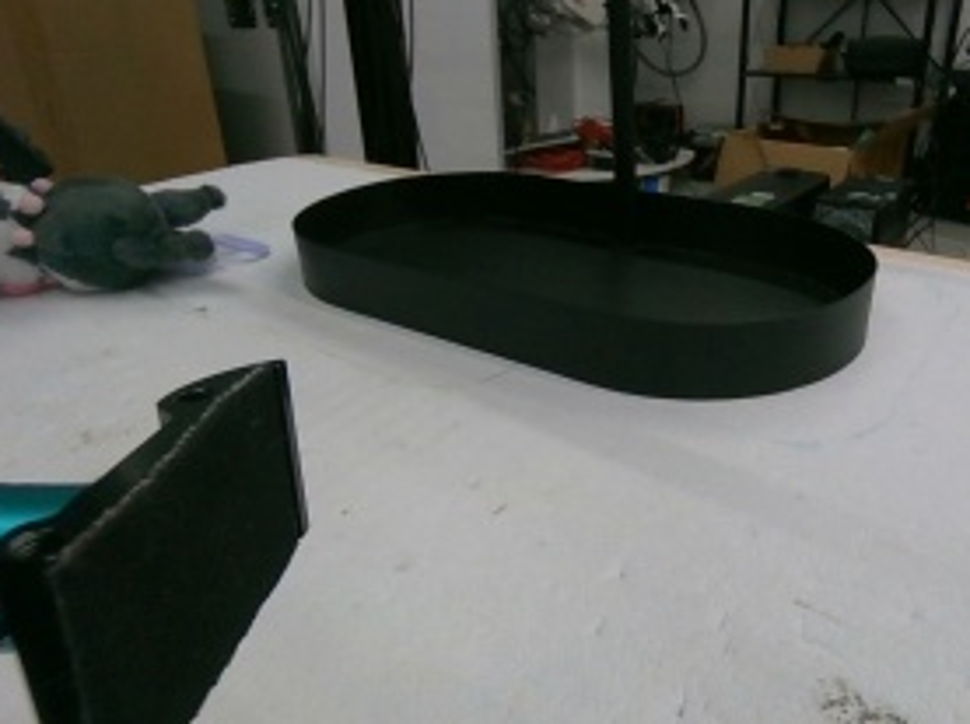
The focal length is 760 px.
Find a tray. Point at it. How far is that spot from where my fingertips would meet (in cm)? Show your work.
Where the fingertips would meet: pixel (638, 403), depth ≈ 11.2 cm
Tray: pixel (656, 295), depth ≈ 35.9 cm
Ahead = object depth - fingertip depth = 35.9 - 11.2 = 24.7 cm
Right of the fingertips ≈ 2.8 cm
Down from the fingertips ≈ -3.6 cm
Total distance = √(ahead² + right² + down²) = √(24.7² + 2.8² + (-3.6)²) = 25.1 cm
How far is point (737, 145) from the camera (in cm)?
258.9
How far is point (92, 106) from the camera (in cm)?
173.1
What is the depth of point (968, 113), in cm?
248.2
